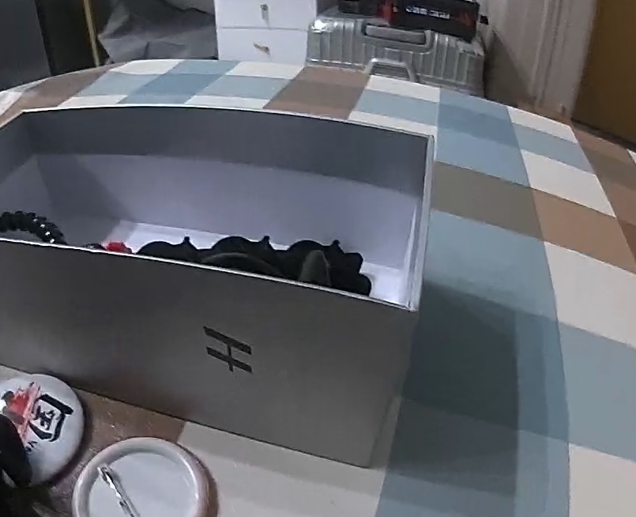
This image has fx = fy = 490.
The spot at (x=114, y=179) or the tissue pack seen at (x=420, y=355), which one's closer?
I can't tell, because I don't see any tissue pack.
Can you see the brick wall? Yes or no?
No
Quick one: depth of the spot at (x=80, y=228) in centimetres?
I'd say 22cm.
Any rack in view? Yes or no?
No
Next, the distance between the spot at (x=247, y=416) and the spot at (x=438, y=356). Answer in centimetres.
About 8cm.
